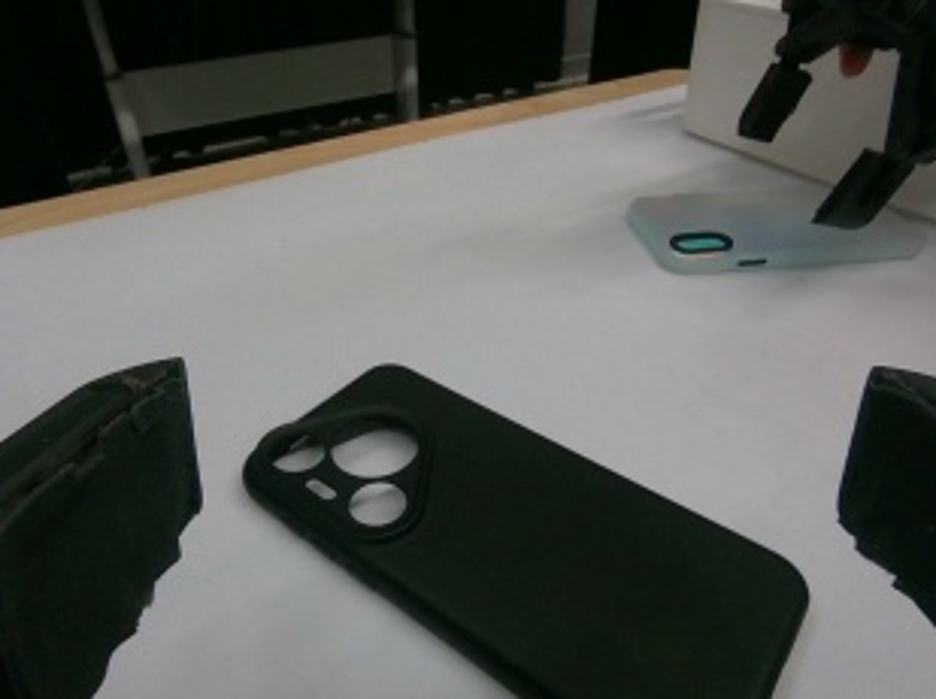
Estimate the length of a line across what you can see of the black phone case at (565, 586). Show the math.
Physical size ≈ 16.3 cm
Endpoints: (264, 436), (770, 689)
Apparent size = √((770 − 264)² + (689 − 436)²) = 566 px
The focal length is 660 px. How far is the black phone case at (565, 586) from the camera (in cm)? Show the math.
Distance from the camera = focal length × physical size ÷ apparent size = 660 × 16.3 ÷ 566 = 19.0 cm
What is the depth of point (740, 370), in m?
0.27
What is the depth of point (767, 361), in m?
0.28
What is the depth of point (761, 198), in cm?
40.1
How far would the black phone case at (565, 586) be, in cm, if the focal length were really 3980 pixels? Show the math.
Distance from the camera = focal length × physical size ÷ apparent size = 3980 × 16.3 ÷ 566 = 114.6 cm
